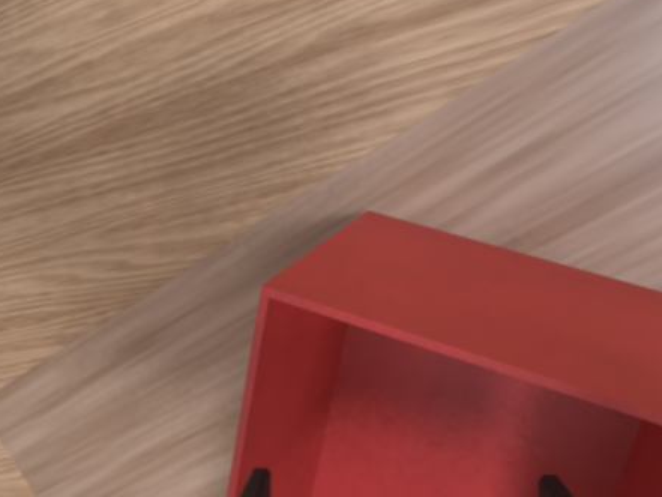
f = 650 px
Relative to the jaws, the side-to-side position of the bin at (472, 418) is 2.9 cm right.
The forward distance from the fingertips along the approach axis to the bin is 8.1 cm.
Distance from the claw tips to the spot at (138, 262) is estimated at 15.6 cm.
